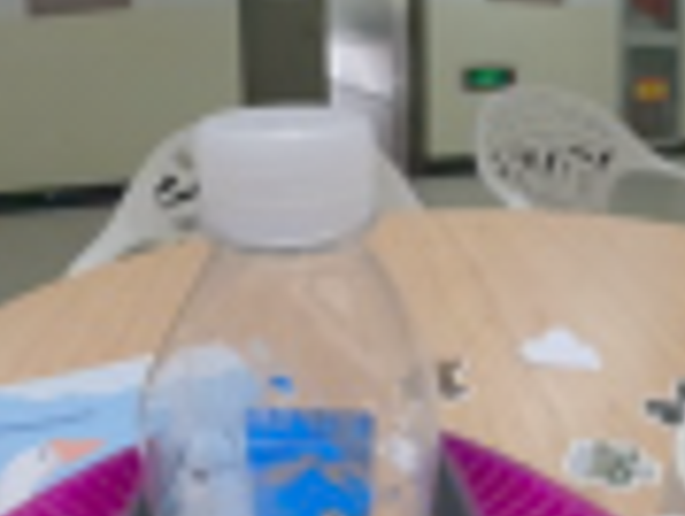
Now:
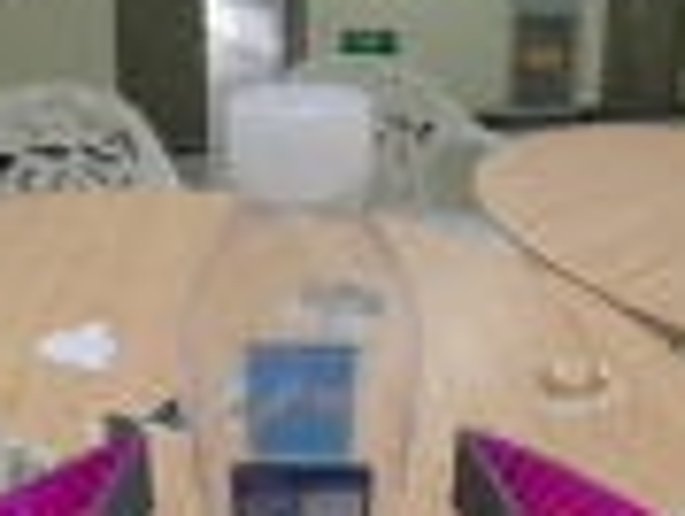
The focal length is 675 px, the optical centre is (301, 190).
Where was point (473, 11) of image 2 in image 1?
[585, 44]
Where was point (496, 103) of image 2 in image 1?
hidden
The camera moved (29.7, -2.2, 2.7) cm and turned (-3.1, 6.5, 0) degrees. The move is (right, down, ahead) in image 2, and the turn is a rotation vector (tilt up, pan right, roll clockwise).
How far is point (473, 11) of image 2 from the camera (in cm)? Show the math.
Same point in image 1: (585, 44)
Lens distortion: too large to triangulate
Estimated depth ≈ 452.9 cm
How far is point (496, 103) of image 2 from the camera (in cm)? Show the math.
Same point in image 1: hidden, so can't triangulate
Estimated depth ≈ 482.7 cm
